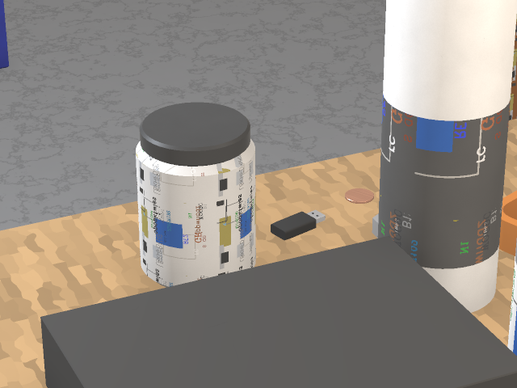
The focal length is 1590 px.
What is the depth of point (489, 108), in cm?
107.2
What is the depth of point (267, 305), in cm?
105.1
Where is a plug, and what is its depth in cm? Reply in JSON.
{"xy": [296, 224], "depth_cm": 124.5}
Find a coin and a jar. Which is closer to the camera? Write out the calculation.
Coin: pixel (359, 196), depth ≈ 130.0 cm
Jar: pixel (195, 192), depth ≈ 112.5 cm
Depths: 112.5 < 130.0
Closer to the camera: jar
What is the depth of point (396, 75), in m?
1.076
